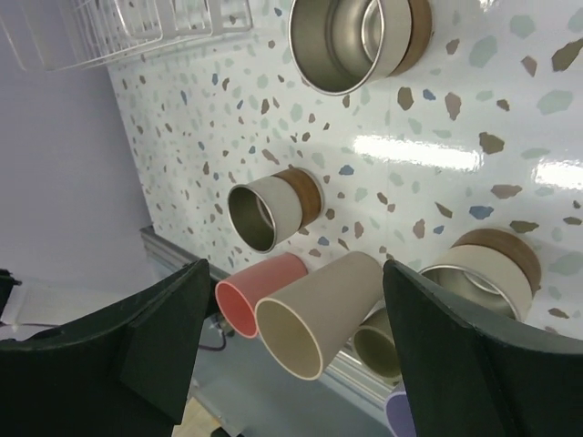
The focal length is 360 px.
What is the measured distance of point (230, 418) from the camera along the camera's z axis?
3.154 ft

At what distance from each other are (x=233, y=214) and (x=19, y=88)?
52.6 cm

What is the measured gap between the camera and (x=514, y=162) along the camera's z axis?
26.2 cm

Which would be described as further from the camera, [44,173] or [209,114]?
[44,173]

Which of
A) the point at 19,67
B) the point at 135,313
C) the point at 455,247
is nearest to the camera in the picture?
the point at 135,313

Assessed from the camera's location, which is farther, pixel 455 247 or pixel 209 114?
pixel 209 114

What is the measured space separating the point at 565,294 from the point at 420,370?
0.24 metres

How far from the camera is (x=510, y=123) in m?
0.25

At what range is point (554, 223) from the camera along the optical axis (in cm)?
25.9

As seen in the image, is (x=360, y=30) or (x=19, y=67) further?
(x=19, y=67)

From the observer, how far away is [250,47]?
397mm

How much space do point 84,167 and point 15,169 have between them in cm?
11.5

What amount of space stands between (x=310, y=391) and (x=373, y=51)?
52.1 centimetres

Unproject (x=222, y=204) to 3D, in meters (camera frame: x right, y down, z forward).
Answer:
(-0.120, -0.031, 0.567)

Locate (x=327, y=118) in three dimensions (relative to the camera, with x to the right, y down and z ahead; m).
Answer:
(0.029, -0.107, 0.363)

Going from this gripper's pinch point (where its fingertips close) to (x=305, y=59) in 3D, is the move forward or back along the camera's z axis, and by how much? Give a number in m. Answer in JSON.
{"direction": "forward", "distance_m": 0.113}

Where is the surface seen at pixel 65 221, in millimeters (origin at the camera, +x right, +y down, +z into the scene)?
(-483, -5, 734)

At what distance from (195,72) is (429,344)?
1.605 feet

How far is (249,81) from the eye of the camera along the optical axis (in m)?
0.42

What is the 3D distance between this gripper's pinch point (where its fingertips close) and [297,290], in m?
0.19

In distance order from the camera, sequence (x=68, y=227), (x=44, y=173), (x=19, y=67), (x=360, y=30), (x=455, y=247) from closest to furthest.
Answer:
(x=455, y=247)
(x=360, y=30)
(x=19, y=67)
(x=44, y=173)
(x=68, y=227)

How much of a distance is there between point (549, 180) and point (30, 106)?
2.597ft

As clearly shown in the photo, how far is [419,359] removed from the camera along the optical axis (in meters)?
0.10

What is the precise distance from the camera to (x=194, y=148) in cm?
56.2

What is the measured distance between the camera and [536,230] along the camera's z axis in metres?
0.27

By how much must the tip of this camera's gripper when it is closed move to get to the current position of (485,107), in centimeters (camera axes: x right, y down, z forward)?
(13.9, -10.3, 11.1)

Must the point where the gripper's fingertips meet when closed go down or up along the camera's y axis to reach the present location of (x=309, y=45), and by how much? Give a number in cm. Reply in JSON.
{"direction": "up", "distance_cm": 15.1}
